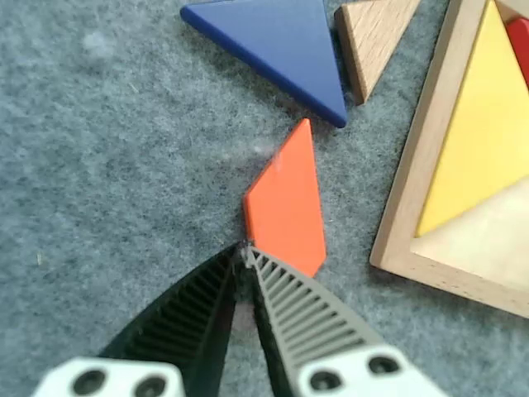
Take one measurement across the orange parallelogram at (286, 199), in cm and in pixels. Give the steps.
True size ≈ 2.6 cm
Edge pixels: (243, 205), (319, 196)
Size in the image = √((319 - 243)² + (205 - 196)²) = 77 px
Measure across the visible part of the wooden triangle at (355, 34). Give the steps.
True size ≈ 2.2 cm
Edge pixels: (335, 23), (391, 54)
Size in the image = √((391 - 335)² + (54 - 23)²) = 64 px
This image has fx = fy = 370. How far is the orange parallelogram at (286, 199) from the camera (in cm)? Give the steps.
Depth = focal length · true size / size in the image = 370 · 2.6 / 77 = 12.5 cm
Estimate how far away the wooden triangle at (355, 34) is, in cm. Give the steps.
Depth = focal length · true size / size in the image = 370 · 2.2 / 64 = 12.7 cm
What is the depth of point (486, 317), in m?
0.15
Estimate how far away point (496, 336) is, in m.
0.15
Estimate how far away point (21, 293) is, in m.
0.11
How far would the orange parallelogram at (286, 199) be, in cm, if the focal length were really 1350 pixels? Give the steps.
Depth = focal length · true size / size in the image = 1350 · 2.6 / 77 = 45.6 cm
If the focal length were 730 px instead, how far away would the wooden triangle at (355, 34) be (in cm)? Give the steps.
Depth = focal length · true size / size in the image = 730 · 2.2 / 64 = 25.1 cm
